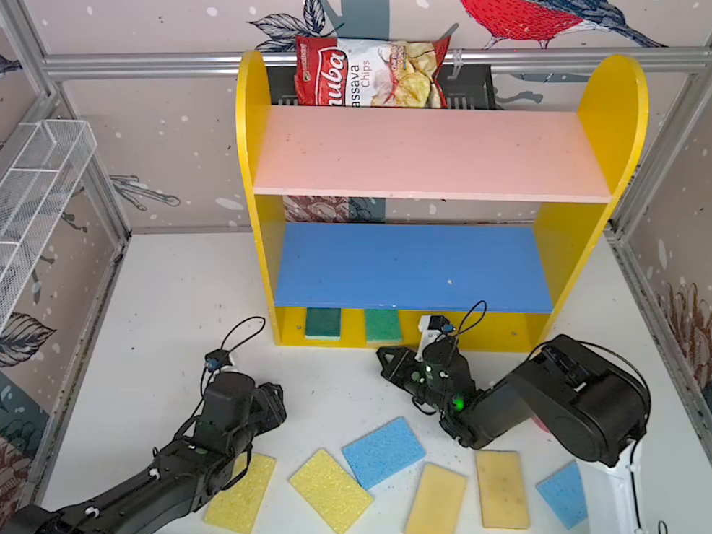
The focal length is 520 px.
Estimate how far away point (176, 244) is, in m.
1.232
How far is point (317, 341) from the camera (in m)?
1.025
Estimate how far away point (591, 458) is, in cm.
54.6
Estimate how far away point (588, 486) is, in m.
0.610
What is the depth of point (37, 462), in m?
0.939
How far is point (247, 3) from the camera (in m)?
0.892
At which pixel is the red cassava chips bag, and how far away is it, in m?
(333, 71), 0.876 m
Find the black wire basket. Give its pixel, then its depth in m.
(462, 86), 0.928 m
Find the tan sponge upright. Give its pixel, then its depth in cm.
(501, 495), 83.7 cm
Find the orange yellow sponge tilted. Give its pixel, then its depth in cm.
(433, 519), 81.6 cm
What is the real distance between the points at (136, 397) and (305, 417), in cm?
32.1
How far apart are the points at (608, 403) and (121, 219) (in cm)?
108.7
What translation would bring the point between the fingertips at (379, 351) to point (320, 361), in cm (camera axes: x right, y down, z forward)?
-11.2, 1.9, 0.8
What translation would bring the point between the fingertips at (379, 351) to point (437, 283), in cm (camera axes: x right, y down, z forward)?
10.1, -13.0, -5.2
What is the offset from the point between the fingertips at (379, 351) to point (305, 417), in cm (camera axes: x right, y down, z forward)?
-13.5, 10.7, -6.7
